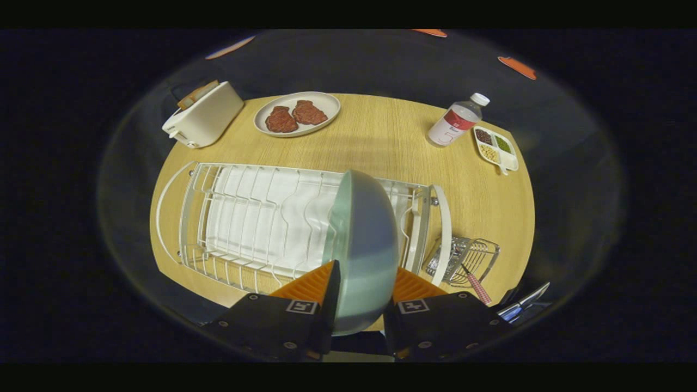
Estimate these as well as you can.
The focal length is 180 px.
deeper of the surface at (x=437, y=104) and the bottle at (x=457, y=121):
the surface at (x=437, y=104)
deeper of the surface at (x=270, y=265) and the round wooden table at (x=381, y=141):
the round wooden table at (x=381, y=141)
deeper of the surface at (x=376, y=75) and the surface at (x=466, y=296):
the surface at (x=376, y=75)
deeper of the surface at (x=393, y=174) and the surface at (x=414, y=103):
the surface at (x=414, y=103)
3D distance between the divided tray at (x=496, y=147) and the bottle at (x=457, y=121):
8.6 inches
